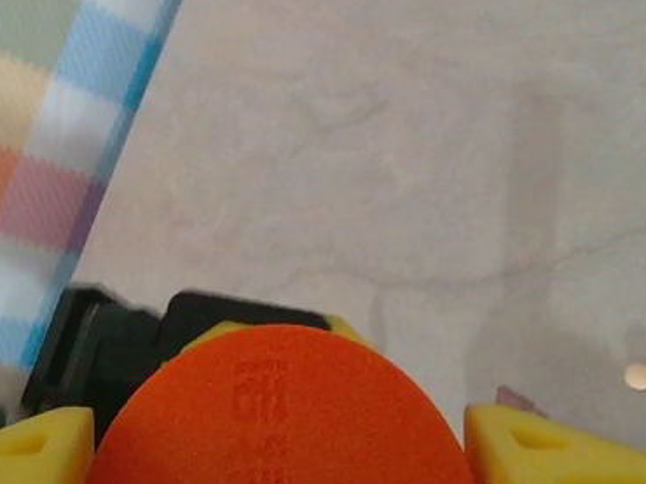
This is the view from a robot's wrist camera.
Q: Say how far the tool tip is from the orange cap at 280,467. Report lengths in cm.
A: 1.6 centimeters
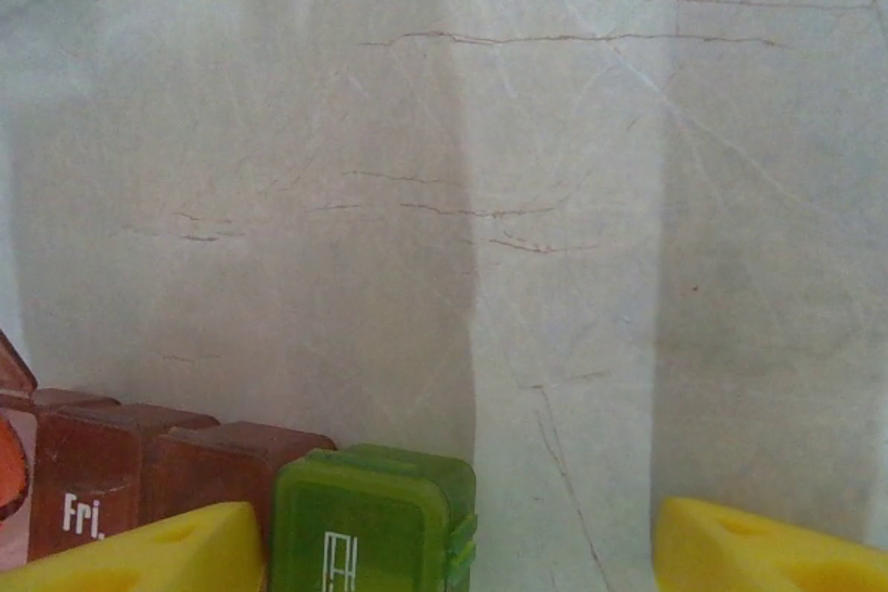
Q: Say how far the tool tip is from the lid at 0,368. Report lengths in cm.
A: 9.6 centimeters
